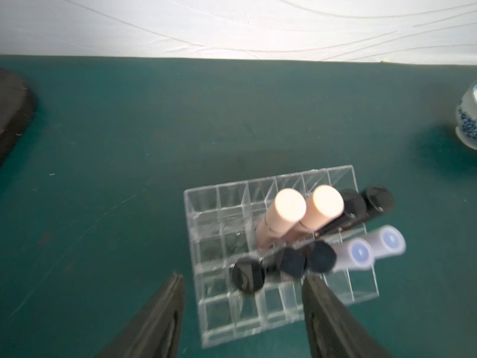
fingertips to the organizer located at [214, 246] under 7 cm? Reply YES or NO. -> NO
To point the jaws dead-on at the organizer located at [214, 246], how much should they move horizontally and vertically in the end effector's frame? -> 2.9 cm to the left, 6.3 cm down
